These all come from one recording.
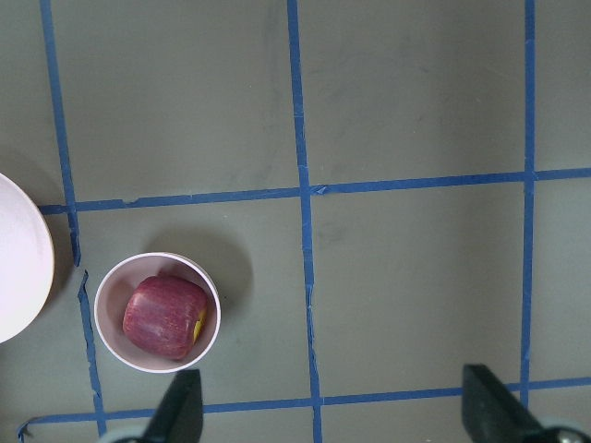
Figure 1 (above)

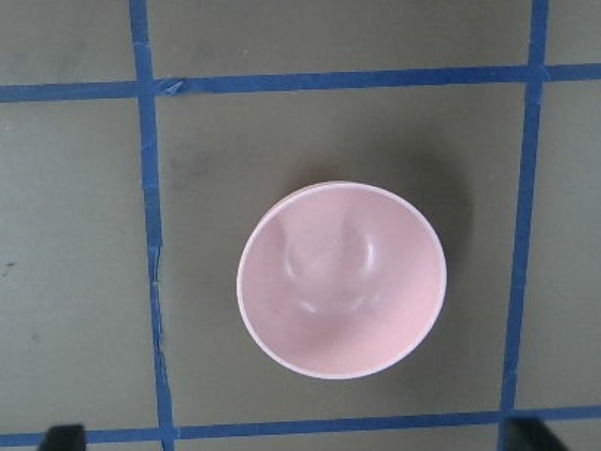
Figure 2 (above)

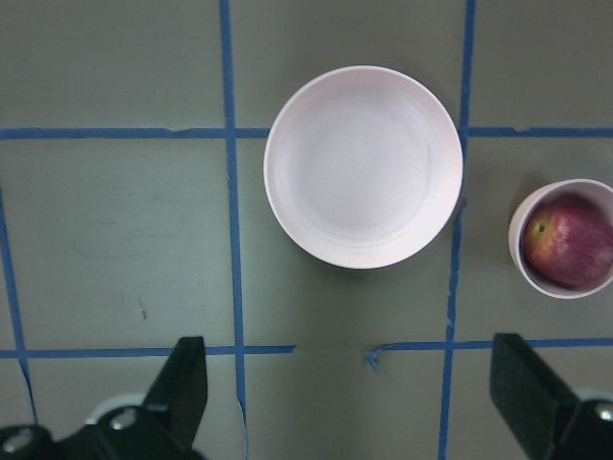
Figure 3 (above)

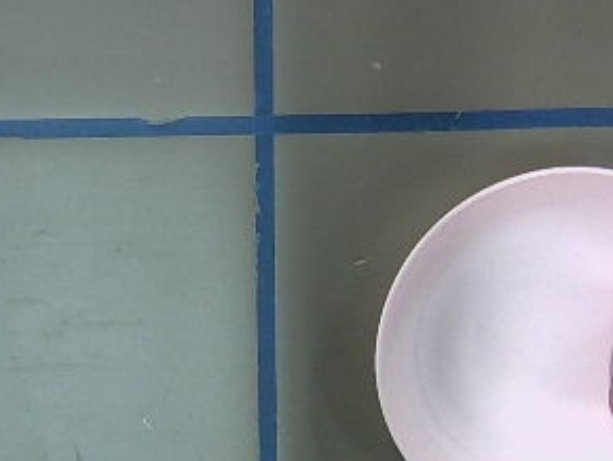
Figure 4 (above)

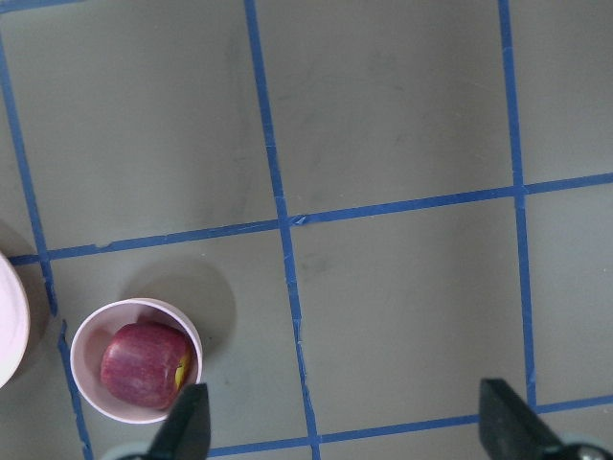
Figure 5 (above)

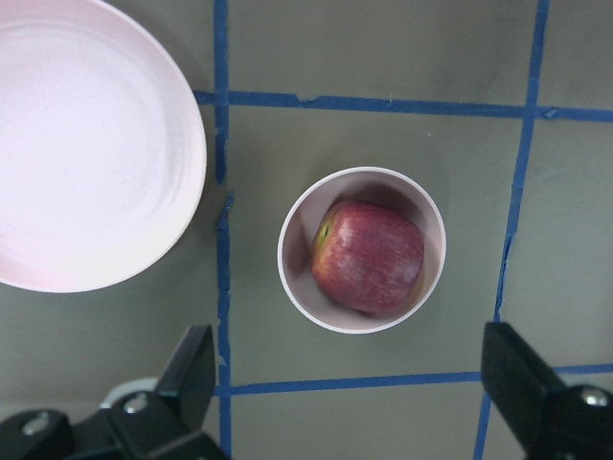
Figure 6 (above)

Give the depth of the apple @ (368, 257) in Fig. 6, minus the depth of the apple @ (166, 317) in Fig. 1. -9.8 cm
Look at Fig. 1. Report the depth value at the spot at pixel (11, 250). 44.6 cm
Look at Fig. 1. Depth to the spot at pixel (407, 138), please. 44.0 cm
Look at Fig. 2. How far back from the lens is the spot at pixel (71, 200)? 41.3 cm
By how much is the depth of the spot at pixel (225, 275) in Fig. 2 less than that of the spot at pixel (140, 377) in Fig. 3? 9.8 cm
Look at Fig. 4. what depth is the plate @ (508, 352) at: 54.0 cm
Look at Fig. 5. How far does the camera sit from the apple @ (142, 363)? 38.8 cm
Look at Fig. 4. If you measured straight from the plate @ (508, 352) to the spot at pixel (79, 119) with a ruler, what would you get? 26.0 cm
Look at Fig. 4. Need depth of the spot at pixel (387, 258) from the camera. 53.2 cm
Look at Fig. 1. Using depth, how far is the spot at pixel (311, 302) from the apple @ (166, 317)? 15.4 cm
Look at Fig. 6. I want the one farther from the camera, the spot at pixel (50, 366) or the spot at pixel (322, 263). the spot at pixel (50, 366)
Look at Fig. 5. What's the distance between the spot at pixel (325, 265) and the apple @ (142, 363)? 19.1 cm
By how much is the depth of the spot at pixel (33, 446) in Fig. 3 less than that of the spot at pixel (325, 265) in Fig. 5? 35.8 cm
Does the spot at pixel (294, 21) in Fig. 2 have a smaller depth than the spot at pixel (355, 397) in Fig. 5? yes
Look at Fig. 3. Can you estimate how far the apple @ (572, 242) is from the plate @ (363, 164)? 21.6 cm
